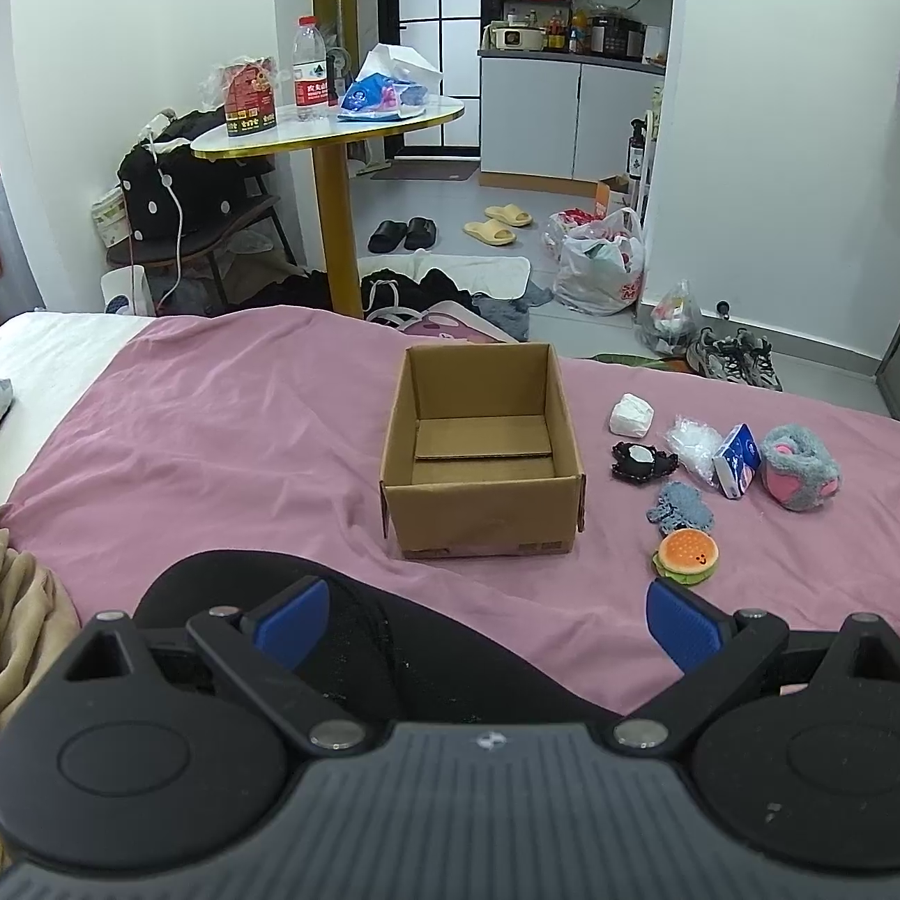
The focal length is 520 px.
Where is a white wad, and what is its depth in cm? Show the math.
Position in the image: (631, 414)
Opposite edges: (623, 437), (639, 397)
Apparent span = √((639 − 623)² + (437 − 397)²) = 43 px
Real span ≈ 4.8 cm
Depth = focal length × real span ÷ apparent span = 520 × 4.8 ÷ 43 = 58.0 cm
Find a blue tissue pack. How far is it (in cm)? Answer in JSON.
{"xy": [737, 459], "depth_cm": 49.0}
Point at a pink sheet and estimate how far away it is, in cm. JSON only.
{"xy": [217, 426], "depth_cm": 56.3}
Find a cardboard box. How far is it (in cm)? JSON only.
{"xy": [483, 451], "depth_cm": 53.5}
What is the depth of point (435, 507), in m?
0.392
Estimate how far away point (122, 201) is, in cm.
105.7
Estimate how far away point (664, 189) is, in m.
1.304
